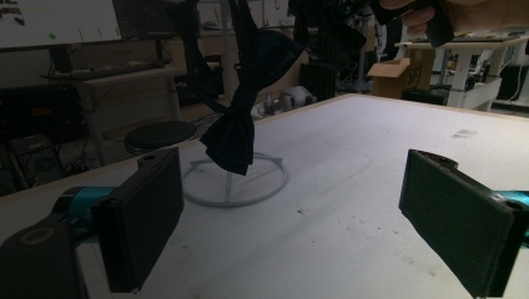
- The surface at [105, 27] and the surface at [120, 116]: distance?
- That's roughly 1.7ft.
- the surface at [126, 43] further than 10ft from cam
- no
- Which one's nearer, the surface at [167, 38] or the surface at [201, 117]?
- It looks like the surface at [167, 38] is nearer.
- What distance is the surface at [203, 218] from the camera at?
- The depth is 0.9ft.
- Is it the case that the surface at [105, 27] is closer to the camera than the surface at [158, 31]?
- yes
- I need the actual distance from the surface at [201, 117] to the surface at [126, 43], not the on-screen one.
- Estimated: 3.1ft.
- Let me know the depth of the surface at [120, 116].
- It's 5.6ft away.
